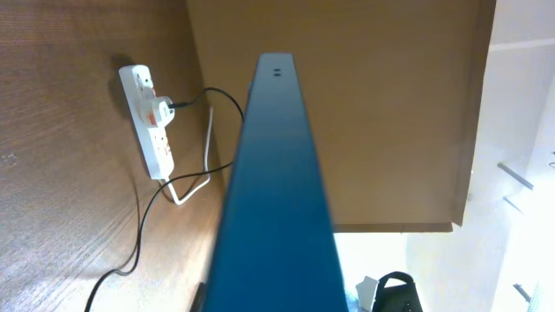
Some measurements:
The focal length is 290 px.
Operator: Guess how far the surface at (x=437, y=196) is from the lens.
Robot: around 91.9 cm
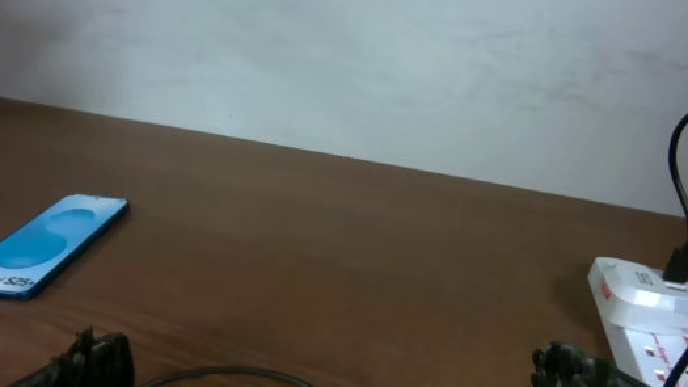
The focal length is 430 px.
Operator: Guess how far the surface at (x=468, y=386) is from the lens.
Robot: around 29.7 cm
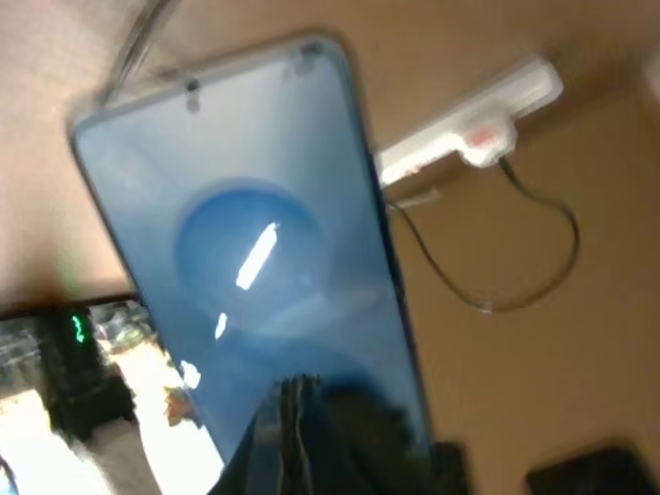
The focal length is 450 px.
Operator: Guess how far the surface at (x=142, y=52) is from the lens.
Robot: around 19.3 cm
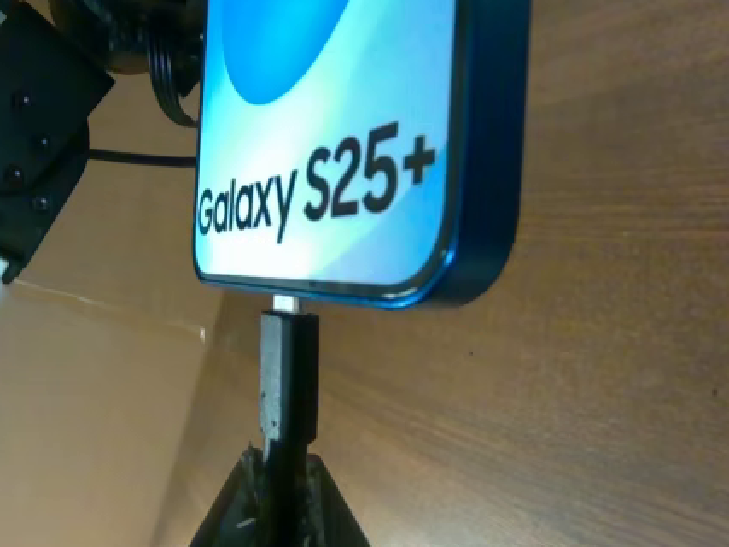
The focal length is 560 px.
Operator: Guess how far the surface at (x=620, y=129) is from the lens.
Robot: around 37.1 cm
